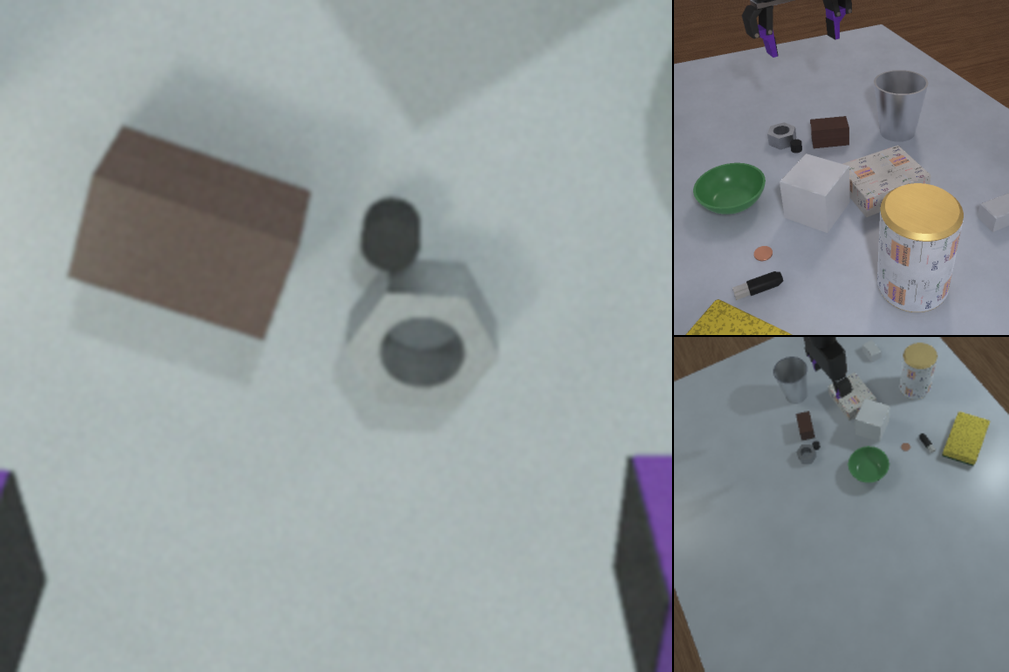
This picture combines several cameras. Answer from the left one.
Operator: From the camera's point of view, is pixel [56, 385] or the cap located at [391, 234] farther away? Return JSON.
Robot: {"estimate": "pixel [56, 385]"}
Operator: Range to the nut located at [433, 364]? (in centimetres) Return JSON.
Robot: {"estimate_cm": 33.3}
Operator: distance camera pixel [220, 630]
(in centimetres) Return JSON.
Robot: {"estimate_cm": 41.9}
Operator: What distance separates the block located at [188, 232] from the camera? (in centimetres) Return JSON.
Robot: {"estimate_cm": 28.9}
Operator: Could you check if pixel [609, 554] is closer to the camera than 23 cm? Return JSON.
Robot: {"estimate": false}
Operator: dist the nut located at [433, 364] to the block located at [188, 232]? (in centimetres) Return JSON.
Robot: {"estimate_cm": 8.8}
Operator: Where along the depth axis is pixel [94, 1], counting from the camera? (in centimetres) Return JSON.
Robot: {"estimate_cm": 29.0}
